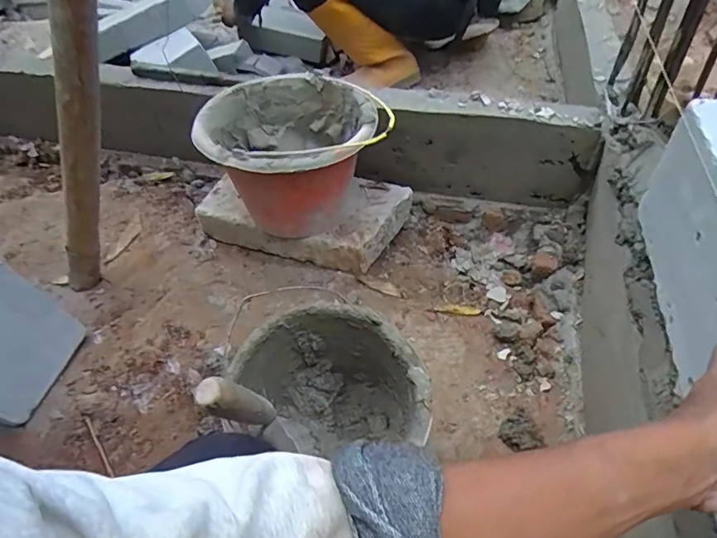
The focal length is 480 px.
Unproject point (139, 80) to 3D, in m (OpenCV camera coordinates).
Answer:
(-0.489, -0.420, 1.067)

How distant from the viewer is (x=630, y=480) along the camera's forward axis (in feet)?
0.88

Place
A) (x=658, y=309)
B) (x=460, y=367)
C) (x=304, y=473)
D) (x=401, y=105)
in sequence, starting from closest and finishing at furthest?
(x=304, y=473)
(x=658, y=309)
(x=460, y=367)
(x=401, y=105)

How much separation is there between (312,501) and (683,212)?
48.4 cm

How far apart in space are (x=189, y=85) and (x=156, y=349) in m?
0.62

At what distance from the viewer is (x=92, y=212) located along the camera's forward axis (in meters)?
0.74

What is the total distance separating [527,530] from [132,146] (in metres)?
1.43

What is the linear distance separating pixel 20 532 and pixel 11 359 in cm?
71.4

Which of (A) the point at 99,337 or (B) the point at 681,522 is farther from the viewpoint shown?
(A) the point at 99,337

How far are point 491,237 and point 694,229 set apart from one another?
21.17 inches

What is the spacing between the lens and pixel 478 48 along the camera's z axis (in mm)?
1546

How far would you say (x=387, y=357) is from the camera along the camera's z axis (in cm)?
66.2

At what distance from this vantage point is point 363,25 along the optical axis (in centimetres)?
132.1

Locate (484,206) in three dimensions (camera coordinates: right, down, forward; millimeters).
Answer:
(268, -133, 1015)

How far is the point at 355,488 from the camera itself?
0.800 feet

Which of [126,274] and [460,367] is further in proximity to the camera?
[126,274]

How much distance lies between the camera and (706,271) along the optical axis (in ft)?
1.47

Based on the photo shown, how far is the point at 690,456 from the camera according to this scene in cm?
26.9

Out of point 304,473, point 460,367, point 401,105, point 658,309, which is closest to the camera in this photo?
point 304,473

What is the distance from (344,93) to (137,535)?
2.584 ft

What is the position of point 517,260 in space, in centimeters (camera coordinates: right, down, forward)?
(32.2, -1.8, 96.5)

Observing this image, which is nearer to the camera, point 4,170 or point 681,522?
point 681,522

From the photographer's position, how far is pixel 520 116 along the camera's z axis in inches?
34.04
